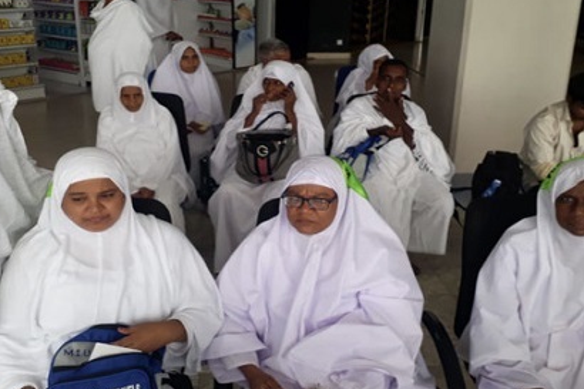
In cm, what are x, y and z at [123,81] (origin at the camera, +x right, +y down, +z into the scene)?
(-95, -63, 337)

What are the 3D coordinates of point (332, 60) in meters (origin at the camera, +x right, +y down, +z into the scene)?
(0.71, -2.36, 10.67)

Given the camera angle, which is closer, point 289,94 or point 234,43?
point 289,94

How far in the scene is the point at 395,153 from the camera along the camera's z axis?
344 cm

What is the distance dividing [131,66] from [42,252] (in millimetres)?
3237

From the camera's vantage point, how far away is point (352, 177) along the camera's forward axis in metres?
2.02

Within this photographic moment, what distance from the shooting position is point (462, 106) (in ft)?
15.4

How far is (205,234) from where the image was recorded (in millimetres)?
4040

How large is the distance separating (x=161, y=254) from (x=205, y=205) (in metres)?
2.22

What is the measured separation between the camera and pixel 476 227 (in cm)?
209

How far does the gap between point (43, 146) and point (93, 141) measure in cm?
46

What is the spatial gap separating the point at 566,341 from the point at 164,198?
6.97 ft

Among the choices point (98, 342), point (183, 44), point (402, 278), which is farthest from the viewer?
point (183, 44)

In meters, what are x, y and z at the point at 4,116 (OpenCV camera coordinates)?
(-0.87, -0.24, 1.81)

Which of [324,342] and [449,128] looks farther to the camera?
[449,128]

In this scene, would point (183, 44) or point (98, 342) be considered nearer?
point (98, 342)

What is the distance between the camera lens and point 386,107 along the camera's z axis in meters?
3.52

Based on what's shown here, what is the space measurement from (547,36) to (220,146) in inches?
105

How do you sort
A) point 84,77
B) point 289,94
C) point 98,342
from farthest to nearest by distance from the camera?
point 84,77 → point 289,94 → point 98,342

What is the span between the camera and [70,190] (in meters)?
1.68

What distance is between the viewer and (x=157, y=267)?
5.89 ft

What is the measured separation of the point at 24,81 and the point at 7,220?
6.39 m

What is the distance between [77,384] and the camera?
1476 millimetres
